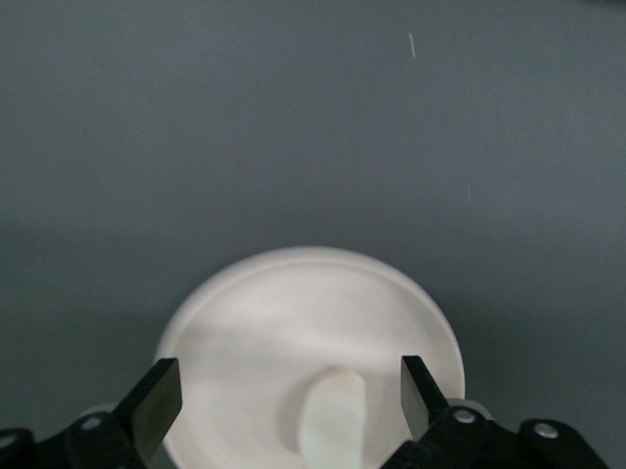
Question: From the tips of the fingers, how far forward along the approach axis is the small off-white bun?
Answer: Around 10.1 centimetres.

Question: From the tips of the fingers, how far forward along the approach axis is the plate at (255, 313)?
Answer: Around 9.0 centimetres.

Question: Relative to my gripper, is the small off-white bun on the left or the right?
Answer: Right.

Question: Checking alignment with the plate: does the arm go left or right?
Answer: Left.

